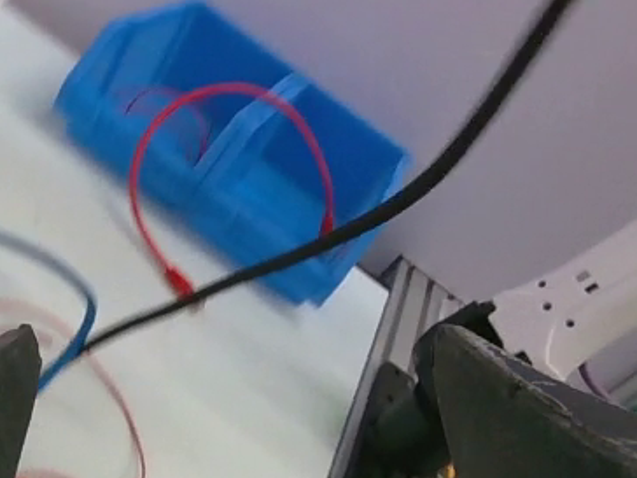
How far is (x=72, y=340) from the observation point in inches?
17.98

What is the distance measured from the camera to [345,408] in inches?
22.94

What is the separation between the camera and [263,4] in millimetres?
762

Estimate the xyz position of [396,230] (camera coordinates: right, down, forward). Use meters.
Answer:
(0.091, -0.010, 0.836)

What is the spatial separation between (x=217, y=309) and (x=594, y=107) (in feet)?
1.432

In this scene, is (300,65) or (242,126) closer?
(242,126)

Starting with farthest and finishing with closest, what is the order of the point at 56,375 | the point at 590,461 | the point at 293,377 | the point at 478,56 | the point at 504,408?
1. the point at 478,56
2. the point at 293,377
3. the point at 56,375
4. the point at 504,408
5. the point at 590,461

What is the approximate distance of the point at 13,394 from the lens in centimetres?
12.7

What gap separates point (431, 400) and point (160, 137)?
396mm

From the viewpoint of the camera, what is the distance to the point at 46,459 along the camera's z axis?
0.383 meters

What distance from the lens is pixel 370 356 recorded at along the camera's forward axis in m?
0.661

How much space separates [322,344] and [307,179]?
0.251 meters

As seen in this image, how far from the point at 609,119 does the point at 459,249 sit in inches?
8.23

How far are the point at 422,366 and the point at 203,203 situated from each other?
23.8 centimetres

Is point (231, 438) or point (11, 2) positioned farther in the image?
point (11, 2)

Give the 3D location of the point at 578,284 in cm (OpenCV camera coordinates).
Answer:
(17.1, 3.1, 47.3)

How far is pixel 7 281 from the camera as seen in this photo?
1.513ft

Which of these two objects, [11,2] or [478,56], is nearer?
[478,56]

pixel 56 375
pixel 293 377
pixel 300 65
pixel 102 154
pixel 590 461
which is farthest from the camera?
pixel 300 65

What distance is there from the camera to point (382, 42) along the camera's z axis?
751 mm

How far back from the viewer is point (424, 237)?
831 millimetres

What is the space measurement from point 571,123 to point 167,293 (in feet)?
1.495

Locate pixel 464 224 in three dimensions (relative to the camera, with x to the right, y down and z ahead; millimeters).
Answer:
(166, -15, 813)
